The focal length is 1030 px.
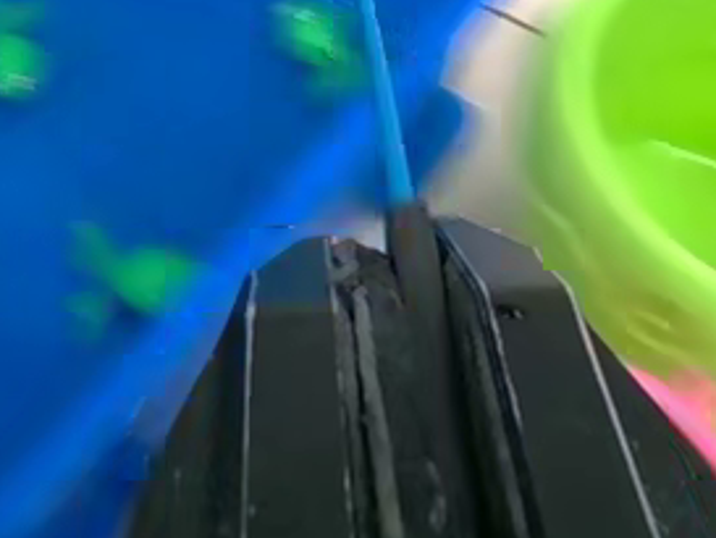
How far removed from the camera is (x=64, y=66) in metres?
0.310

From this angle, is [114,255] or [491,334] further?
[114,255]

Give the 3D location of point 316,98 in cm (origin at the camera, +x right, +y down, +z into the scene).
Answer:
(-1.3, -5.2, 31.0)

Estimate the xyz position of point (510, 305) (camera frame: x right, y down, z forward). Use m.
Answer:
(0.011, 0.003, 0.074)

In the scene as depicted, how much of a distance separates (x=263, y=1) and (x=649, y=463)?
282 millimetres

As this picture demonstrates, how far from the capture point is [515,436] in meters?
0.065

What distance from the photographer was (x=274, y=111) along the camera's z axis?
0.307 metres

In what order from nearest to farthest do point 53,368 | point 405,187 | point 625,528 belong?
point 625,528 → point 405,187 → point 53,368

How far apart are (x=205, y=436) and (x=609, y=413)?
0.084ft

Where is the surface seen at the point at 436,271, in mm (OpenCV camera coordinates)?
(6, 0, 84)

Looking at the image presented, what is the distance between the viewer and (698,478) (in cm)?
6.5

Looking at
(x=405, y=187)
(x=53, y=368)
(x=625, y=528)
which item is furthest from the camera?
(x=53, y=368)

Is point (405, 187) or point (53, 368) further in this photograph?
point (53, 368)

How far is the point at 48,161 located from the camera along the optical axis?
0.293 meters

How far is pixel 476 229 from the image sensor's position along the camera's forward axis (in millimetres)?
89

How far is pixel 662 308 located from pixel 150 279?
0.133m

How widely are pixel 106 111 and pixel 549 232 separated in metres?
0.140

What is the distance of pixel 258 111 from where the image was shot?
1.005 ft

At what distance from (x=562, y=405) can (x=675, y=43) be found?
0.741 feet

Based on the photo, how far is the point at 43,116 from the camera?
11.84 inches

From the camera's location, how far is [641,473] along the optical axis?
0.209 feet

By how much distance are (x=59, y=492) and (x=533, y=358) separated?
6.04 inches
